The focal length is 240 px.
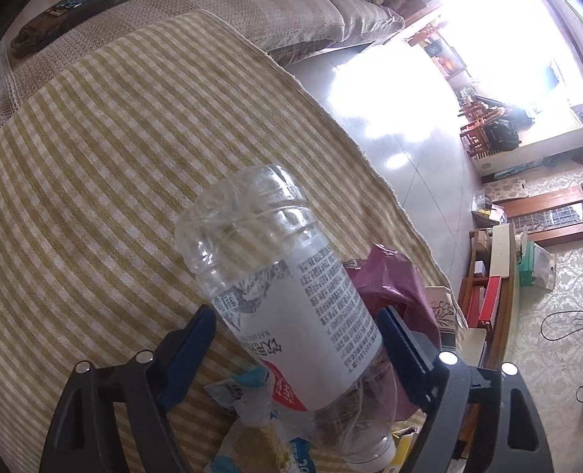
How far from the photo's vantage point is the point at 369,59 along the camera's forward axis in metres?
1.22

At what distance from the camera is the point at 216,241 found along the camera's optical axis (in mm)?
77

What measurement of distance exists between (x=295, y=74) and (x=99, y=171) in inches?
37.82

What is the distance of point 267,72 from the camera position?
0.483 feet

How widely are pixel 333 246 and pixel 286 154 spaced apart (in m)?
0.07

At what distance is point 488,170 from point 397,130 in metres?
1.92

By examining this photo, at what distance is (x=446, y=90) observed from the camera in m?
2.33

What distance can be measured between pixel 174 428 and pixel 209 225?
10.2 centimetres

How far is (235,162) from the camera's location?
0.407 feet

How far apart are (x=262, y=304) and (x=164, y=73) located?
0.468 feet

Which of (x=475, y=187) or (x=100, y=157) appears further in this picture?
(x=475, y=187)

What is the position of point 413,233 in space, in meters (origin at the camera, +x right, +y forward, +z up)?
(0.113, 0.204, 0.003)

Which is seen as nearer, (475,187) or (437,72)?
(475,187)

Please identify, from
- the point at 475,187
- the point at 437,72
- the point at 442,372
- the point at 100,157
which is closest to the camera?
the point at 442,372

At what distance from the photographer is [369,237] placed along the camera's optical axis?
0.17m

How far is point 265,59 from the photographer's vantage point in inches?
5.87

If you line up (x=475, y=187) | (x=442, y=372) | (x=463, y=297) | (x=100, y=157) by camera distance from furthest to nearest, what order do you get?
(x=475, y=187) → (x=463, y=297) → (x=100, y=157) → (x=442, y=372)

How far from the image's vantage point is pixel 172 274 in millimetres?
98

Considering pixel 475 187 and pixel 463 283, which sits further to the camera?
pixel 475 187

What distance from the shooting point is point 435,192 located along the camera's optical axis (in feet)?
4.14

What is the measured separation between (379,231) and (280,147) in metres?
0.10

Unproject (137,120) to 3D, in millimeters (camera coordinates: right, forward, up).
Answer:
(-80, 97, 62)

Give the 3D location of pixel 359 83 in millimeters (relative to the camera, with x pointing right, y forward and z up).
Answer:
(350, 1053, 810)
